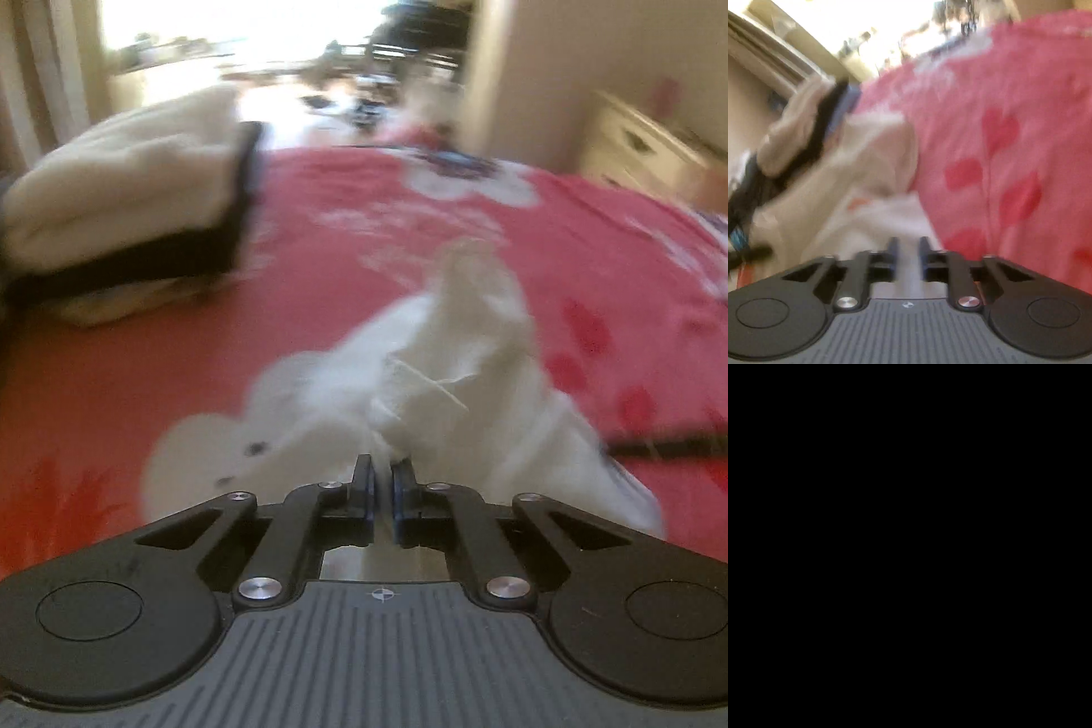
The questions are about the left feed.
Query: How far off is the spot at pixel <656, 169> from whoever took this picture?
Result: 906 mm.
Query: Please tell me the depth of the cream wooden dresser seen at <658, 152> as seen from the camera.
Result: 880 mm.
Query: Seen from the camera, which is farther off, the spot at pixel <669, 477> or the spot at pixel <625, 171>?
Result: The spot at pixel <625, 171>.
Query: What is the depth value of the spot at pixel <647, 408>?
Result: 306 mm.
Query: I'd like the distance from the camera to the spot at pixel <696, 425>.
Result: 299 mm.
Query: Given the spot at pixel <551, 340> and the spot at pixel <611, 574>, return the one farther from the camera.
Result: The spot at pixel <551, 340>.
Query: Find the distance between the cream wooden dresser seen at <658, 152> and the spot at pixel <611, 574>.
Result: 1318 mm.
